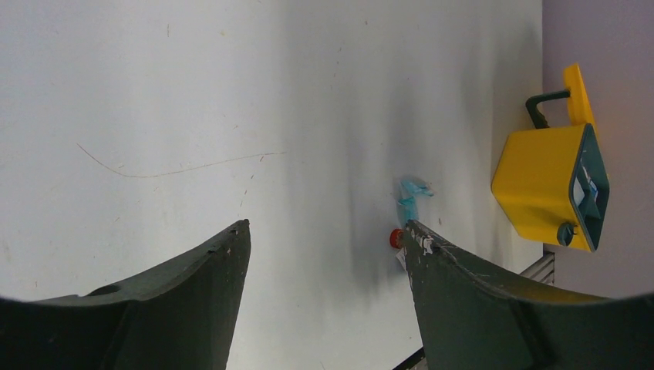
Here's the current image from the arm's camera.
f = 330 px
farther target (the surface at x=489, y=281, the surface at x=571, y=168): surface at x=571, y=168
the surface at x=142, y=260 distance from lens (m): 0.253
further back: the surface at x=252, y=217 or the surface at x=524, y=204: surface at x=524, y=204
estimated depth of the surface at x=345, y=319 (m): 0.394
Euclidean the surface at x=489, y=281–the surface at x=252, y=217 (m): 0.257
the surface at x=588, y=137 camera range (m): 0.577
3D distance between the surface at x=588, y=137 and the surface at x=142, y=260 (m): 0.696
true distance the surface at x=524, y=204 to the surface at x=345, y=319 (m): 0.400
